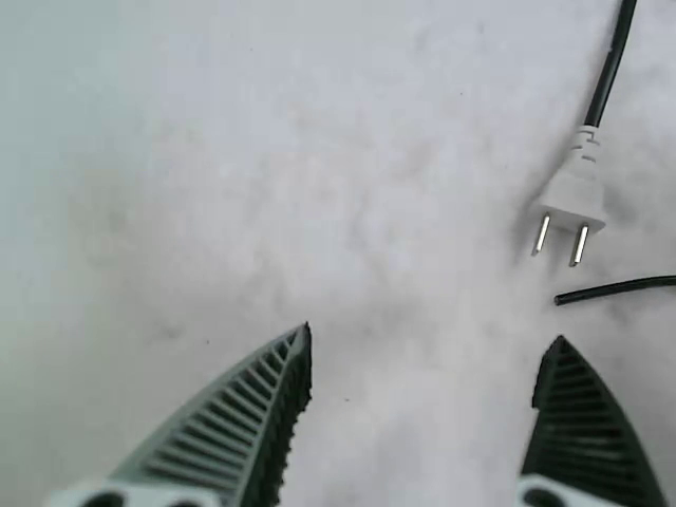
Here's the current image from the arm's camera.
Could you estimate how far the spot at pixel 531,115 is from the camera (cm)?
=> Around 16.0 centimeters.
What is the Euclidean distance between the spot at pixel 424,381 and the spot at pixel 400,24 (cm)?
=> Around 12.3 centimeters.
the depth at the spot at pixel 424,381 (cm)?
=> Around 15.1 centimeters.
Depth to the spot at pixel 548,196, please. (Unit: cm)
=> Around 15.0 centimeters.
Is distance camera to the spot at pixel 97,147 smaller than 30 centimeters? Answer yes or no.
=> Yes.
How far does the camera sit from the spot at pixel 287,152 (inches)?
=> Around 6.7 inches.
